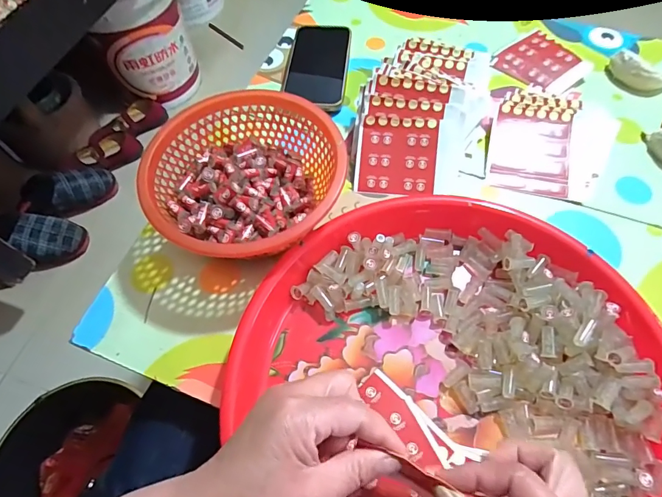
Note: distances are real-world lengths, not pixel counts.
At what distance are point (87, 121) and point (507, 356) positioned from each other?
128.9cm

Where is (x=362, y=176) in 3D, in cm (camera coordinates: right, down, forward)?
(3.3, -7.5, 42.4)

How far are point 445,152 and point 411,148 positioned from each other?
35 mm

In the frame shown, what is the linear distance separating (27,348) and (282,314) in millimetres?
909

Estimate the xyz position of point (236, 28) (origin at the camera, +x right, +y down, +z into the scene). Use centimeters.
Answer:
(-39.2, -91.8, 169.9)

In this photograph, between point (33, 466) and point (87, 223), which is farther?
point (87, 223)

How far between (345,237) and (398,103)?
0.522ft

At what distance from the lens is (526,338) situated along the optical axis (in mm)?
324

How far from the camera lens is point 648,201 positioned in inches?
16.30

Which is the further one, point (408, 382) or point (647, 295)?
point (647, 295)

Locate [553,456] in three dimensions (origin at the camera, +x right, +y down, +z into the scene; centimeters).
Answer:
(13.3, 12.4, 24.3)

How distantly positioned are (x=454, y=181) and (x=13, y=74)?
76.5cm

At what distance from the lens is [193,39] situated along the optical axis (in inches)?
55.49

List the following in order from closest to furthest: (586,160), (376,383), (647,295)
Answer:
(376,383), (647,295), (586,160)

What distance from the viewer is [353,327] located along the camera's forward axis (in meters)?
0.35

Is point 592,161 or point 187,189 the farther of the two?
point 592,161

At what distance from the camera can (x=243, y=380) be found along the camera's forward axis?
30.5 cm

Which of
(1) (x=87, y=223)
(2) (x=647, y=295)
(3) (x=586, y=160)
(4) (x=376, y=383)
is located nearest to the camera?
(4) (x=376, y=383)

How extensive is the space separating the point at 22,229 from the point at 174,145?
78.9 centimetres

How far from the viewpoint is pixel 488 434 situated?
0.31 metres

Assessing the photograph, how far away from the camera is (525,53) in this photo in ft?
1.67

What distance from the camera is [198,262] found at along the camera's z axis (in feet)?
1.27

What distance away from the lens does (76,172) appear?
1.05 metres
